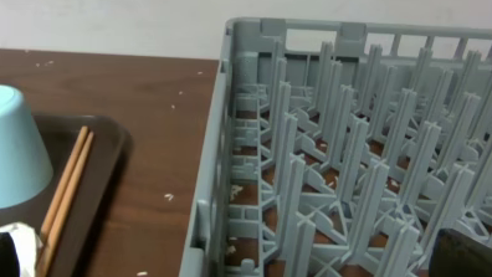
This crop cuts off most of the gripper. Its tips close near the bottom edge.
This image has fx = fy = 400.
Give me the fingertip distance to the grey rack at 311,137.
Around 13.8 inches.
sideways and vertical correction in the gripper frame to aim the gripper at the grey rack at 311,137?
3.5 inches to the right; 5.0 inches down.
